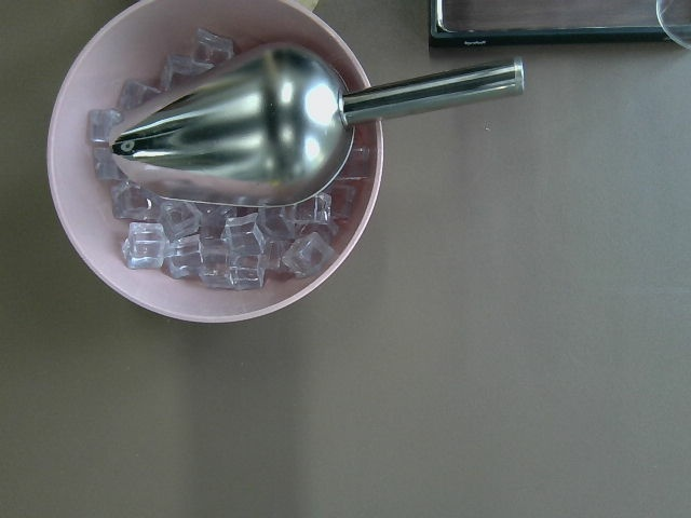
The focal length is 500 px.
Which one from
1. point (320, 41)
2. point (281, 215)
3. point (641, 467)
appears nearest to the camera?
point (320, 41)

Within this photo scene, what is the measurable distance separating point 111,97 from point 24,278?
175 mm

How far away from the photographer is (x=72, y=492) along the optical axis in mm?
395

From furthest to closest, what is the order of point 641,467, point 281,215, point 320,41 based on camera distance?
point 641,467 > point 281,215 > point 320,41

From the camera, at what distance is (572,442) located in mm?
377

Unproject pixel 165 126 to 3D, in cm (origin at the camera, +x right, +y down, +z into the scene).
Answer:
(-10.7, -7.7, 29.4)

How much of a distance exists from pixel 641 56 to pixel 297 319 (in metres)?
0.331

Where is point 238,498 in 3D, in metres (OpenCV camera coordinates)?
(-0.085, 0.188, 0.389)

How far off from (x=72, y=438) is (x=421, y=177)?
13.53 inches

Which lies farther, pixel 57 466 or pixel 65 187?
pixel 57 466

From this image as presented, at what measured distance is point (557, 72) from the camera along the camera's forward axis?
1.248ft

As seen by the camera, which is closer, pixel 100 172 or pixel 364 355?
pixel 100 172

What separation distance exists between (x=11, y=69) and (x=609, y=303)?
1.659ft

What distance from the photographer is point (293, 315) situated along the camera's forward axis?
1.275 ft

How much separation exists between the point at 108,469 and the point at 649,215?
1.518ft

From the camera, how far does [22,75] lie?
1.313 feet

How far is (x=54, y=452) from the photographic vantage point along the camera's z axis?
396mm

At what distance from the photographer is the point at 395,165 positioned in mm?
386

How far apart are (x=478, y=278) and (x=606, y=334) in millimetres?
104

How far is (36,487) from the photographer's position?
1.300 ft

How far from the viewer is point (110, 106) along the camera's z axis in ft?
1.078

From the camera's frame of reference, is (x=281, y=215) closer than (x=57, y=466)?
Yes

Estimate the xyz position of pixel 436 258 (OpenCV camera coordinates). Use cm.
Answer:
(6.9, 0.1, 38.3)
